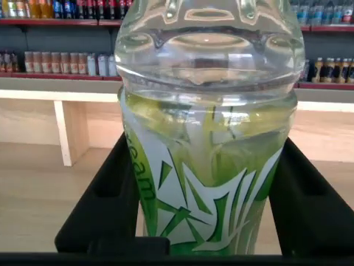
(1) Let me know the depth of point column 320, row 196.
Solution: 0.077 m
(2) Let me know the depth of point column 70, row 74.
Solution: 1.918 m
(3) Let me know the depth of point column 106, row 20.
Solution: 1.778 m
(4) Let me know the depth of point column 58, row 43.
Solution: 2.042 m
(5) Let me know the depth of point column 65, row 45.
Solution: 2.045 m
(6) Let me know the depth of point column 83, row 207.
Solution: 0.077 m
